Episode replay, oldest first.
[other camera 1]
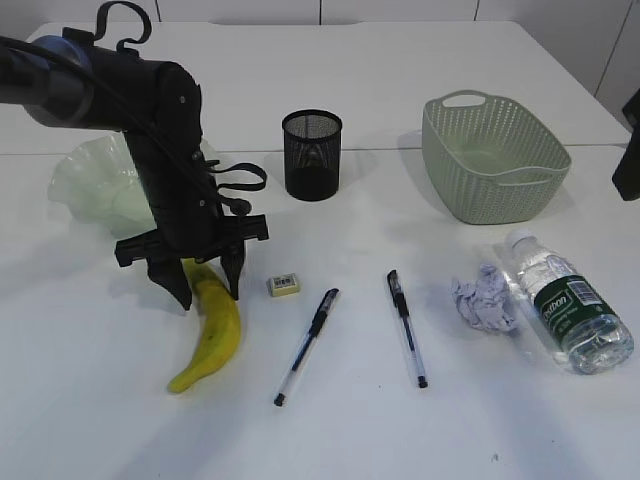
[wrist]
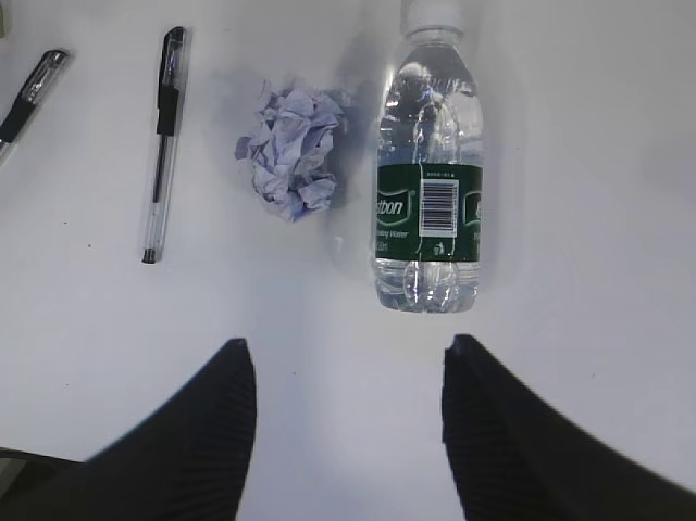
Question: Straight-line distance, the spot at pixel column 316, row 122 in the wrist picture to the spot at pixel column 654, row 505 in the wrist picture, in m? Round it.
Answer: 0.27 m

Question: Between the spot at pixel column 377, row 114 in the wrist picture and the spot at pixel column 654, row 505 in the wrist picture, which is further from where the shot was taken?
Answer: the spot at pixel column 377, row 114 in the wrist picture

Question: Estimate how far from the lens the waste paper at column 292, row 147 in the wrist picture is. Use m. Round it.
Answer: 0.29 m

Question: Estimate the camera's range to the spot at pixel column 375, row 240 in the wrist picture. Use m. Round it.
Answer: 0.31 m

